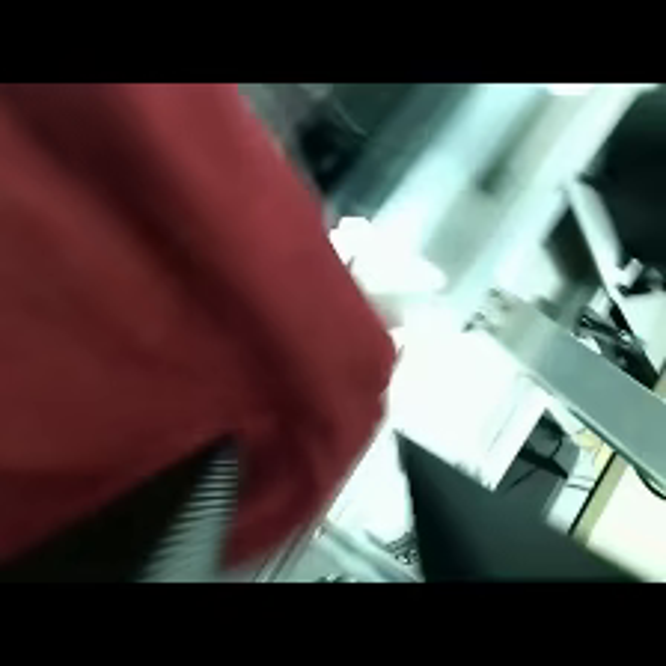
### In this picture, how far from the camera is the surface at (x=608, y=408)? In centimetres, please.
39.5 centimetres

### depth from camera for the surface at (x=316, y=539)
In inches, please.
17.6 inches

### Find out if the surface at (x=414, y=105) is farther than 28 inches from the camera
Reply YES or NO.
NO

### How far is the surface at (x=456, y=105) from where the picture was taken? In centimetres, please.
42.8 centimetres

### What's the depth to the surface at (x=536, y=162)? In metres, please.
0.490 metres

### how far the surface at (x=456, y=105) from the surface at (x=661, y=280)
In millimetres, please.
295 millimetres

